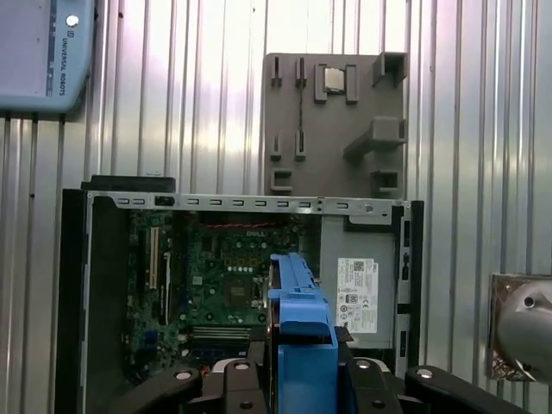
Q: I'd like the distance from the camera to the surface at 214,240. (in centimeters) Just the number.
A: 49.3
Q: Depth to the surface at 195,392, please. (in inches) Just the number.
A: 4.2
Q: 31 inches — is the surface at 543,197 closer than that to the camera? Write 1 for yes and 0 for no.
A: 1
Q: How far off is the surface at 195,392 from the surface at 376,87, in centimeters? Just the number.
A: 50.6
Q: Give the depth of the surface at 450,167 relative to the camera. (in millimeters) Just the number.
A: 521
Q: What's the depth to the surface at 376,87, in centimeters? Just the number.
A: 51.2
